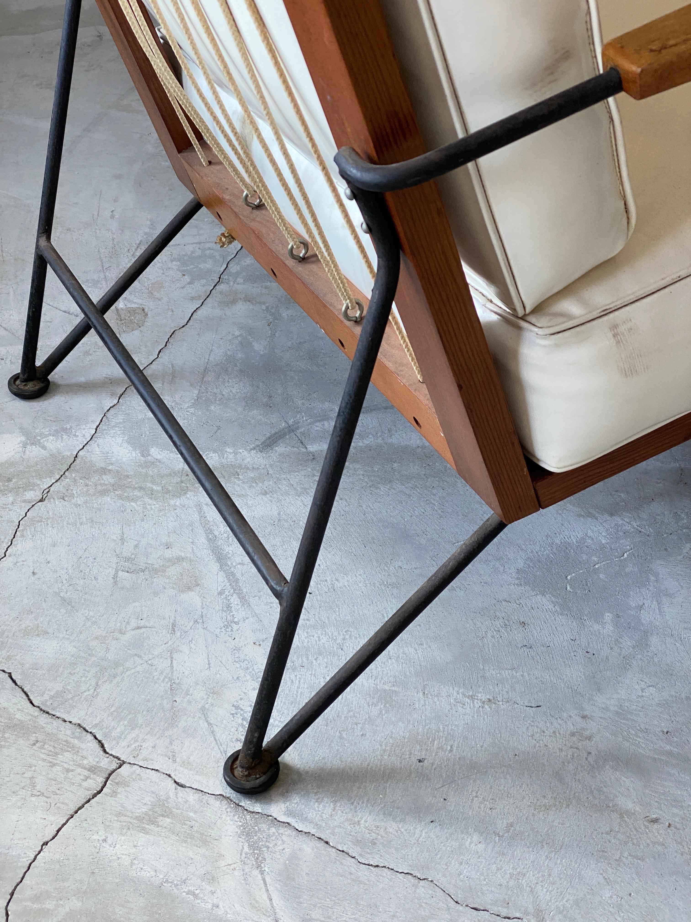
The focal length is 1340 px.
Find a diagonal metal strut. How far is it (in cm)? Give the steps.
Pixel: (168, 422)
Edge pixels: (41, 237), (281, 596)
Size in pixels = sqrt((281 - 41)^2 + (596 - 237)^2) = 432 px
Physical size ≈ 37.8 cm
Depth = focal length * physical size / size in pixels = 1340 * 37.8 / 432 = 117.2 cm
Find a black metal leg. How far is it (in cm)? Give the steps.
Pixel: (322, 502)
Edge pixels: (249, 792), (382, 202)
Size in pixels = sqrt((382 - 249)^2 + (792 - 202)^2) = 605 px
Physical size ≈ 41.2 cm
Depth = focal length * physical size / size in pixels = 1340 * 41.2 / 605 = 91.3 cm
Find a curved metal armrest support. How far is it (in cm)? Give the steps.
Pixel: (478, 140)
Edge pixels: (348, 184), (619, 85)
Size in pixels = sqrt((619 - 348)^2 + (184 - 85)^2) = 289 px
Physical size ≈ 15.7 cm
Depth = focal length * physical size / size in pixels = 1340 * 15.7 / 289 = 72.8 cm
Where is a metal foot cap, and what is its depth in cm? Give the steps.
Pixel: (249, 782)
Edge pixels: (223, 773), (275, 780)
Size in pixels = sqrt((275 - 223)^2 + (780 - 773)^2) = 52 px
Physical size ≈ 4.1 cm
Depth = focal length * physical size / size in pixels = 1340 * 4.1 / 52 = 105.7 cm
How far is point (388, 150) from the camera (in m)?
0.763
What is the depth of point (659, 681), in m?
1.067
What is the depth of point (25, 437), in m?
1.449
